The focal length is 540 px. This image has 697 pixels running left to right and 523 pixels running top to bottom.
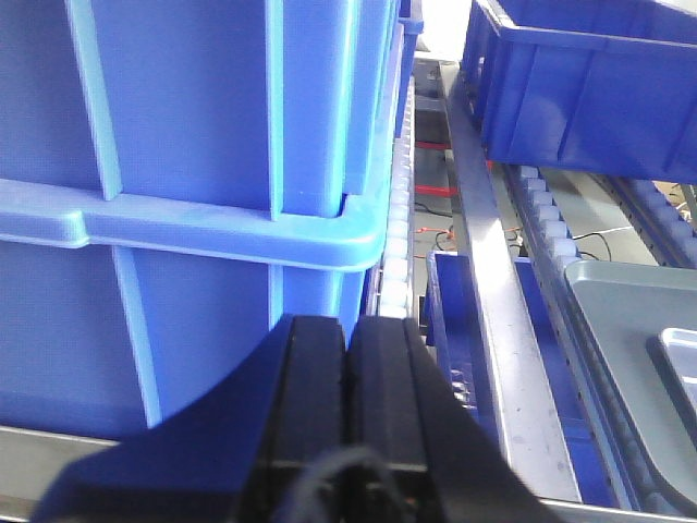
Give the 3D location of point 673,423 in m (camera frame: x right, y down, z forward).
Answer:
(0.211, 0.116, 0.338)

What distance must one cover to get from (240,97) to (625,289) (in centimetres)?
41.0

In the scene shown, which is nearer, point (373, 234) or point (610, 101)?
point (373, 234)

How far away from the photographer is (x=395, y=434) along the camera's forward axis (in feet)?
0.25

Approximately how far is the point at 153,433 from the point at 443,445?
39 millimetres

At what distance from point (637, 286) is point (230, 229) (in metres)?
0.41

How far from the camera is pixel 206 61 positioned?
0.653 ft

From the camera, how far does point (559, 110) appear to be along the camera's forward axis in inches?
25.29

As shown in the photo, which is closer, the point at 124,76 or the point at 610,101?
the point at 124,76

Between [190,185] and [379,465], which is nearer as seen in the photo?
[379,465]

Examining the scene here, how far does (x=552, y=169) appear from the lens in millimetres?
720

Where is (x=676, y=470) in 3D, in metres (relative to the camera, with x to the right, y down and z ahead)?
(0.192, 0.132, 0.304)

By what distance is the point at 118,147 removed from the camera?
8.72 inches

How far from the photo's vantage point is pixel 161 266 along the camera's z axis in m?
0.24

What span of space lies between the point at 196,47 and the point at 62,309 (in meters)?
0.15

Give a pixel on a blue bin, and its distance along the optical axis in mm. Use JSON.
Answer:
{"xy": [186, 163], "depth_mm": 223}

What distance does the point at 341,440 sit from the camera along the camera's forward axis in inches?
3.06

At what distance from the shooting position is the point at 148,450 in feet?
0.21
